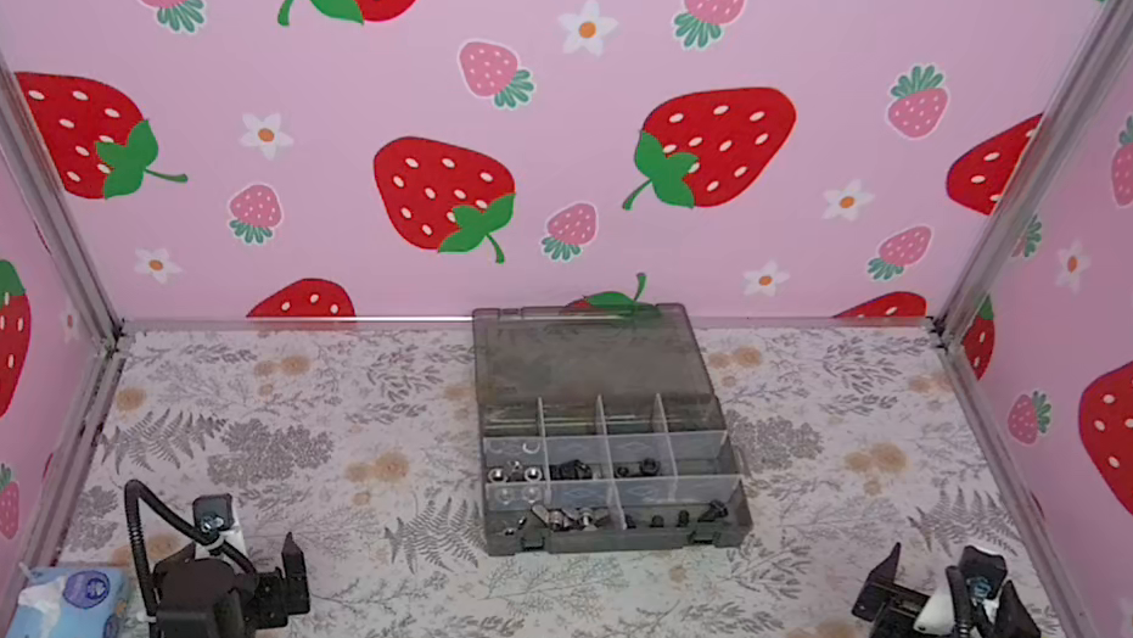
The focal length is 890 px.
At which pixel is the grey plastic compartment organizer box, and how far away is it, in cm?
(606, 427), 115.2 cm
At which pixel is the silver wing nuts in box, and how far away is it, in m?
(562, 518), 1.023 m
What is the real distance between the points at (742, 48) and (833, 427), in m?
0.476
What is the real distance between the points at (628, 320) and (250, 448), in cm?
54.9
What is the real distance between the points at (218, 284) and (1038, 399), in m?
1.062
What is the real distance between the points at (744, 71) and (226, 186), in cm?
63.0
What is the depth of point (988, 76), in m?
1.001
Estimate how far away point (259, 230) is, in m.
1.156
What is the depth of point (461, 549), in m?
1.016
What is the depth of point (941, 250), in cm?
117.5
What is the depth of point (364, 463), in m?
1.089
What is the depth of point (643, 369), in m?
1.184
